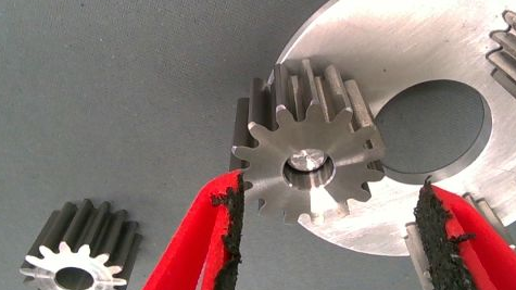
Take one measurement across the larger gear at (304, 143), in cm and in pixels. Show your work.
Actual size ≈ 5.2 cm
Endpoints: (273, 74), (336, 214)
Apparent size = √((336 − 273)² + (214 − 74)²) = 154 px
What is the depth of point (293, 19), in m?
0.152
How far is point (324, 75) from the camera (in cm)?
15.1
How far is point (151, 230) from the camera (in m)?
0.195
